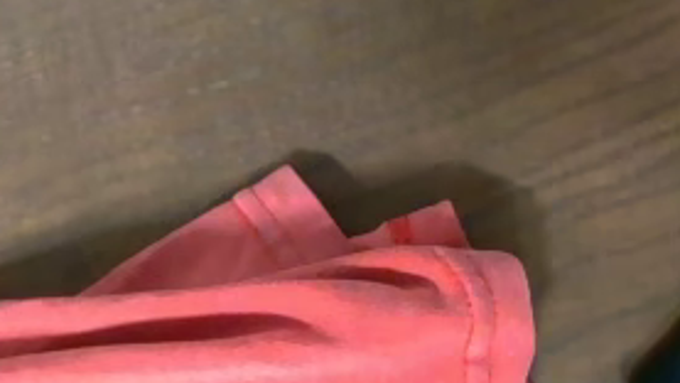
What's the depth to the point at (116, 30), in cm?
24.2 cm
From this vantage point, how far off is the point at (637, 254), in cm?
21.6 cm
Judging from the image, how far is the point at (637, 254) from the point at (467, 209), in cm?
4.6 cm
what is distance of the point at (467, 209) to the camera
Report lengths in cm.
22.3 cm
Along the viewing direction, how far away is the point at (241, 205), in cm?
22.7 cm
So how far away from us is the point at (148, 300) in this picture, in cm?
21.1 cm
